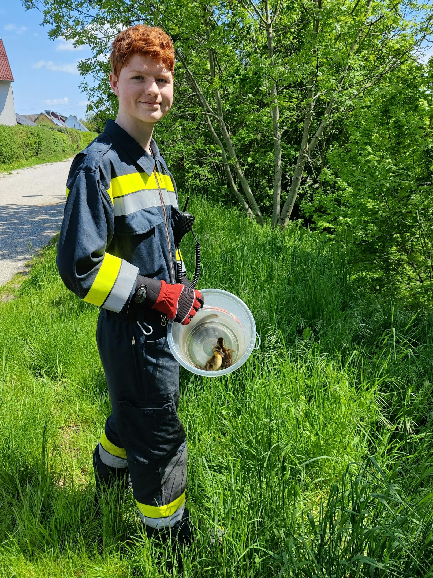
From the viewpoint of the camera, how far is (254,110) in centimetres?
795

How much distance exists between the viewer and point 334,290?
136 inches

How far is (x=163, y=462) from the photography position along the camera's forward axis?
1677 millimetres

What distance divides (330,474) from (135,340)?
119 cm

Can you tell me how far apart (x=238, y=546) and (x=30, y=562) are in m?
0.88

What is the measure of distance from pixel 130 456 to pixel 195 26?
548 centimetres

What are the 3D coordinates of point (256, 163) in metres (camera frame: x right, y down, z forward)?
(0.83, -2.61, 8.49)

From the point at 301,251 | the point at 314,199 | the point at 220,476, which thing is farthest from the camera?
the point at 314,199

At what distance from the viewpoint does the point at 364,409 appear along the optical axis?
2.30m

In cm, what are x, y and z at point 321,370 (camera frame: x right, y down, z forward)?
(66, 51, 256)

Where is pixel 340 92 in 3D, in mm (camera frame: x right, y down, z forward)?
(1742, -2747, 5715)

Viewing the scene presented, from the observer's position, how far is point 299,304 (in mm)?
3264

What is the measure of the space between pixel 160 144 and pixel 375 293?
5.11m

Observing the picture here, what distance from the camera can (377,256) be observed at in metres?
3.68

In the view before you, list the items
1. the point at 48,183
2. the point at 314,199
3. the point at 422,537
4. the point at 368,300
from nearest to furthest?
1. the point at 422,537
2. the point at 368,300
3. the point at 314,199
4. the point at 48,183

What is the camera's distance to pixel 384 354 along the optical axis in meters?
2.80

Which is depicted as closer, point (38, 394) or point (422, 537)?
point (422, 537)

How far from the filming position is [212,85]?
6.17 metres

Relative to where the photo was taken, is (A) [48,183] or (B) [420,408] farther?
(A) [48,183]

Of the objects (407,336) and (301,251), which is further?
(301,251)

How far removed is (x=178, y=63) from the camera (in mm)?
6527

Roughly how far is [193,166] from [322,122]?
9.69ft

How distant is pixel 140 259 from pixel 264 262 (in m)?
2.43
